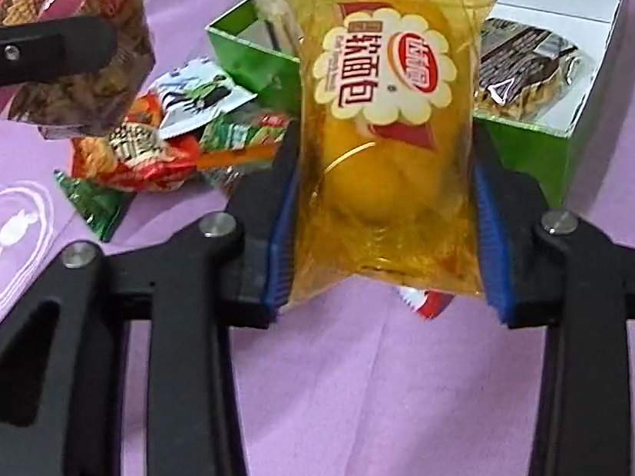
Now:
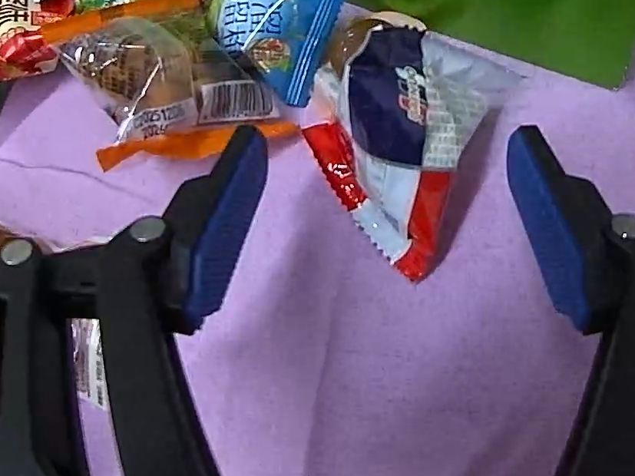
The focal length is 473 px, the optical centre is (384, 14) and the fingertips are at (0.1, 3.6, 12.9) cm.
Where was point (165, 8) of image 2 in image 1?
[272, 154]
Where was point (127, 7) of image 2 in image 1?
[243, 152]
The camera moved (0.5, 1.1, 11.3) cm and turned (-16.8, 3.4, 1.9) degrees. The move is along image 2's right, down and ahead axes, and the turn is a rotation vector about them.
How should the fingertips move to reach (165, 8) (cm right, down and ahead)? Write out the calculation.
Match in image 1: (272, 154)
Lens distortion: too large to triangulate
Depth ≈ 16.6 cm
Right of the camera ≈ -8.3 cm
Down from the camera ≈ -0.2 cm
Offset = (right, down, depth) - fingertips = (-8.3, -0.2, 16.6) - (0.1, 3.6, 12.9) = (-8.4, -3.8, 3.7) cm
Between the fingers? no
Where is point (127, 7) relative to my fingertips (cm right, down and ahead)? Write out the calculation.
Match in image 1: (243, 152)
Lens distortion: too large to triangulate
Depth ≈ 16.0 cm
Right of the camera ≈ -9.7 cm
Down from the camera ≈ -0.3 cm
Offset = (right, down, depth) - fingertips = (-9.7, -0.3, 16.0) - (0.1, 3.6, 12.9) = (-9.8, -3.9, 3.1) cm
Between the fingers? no
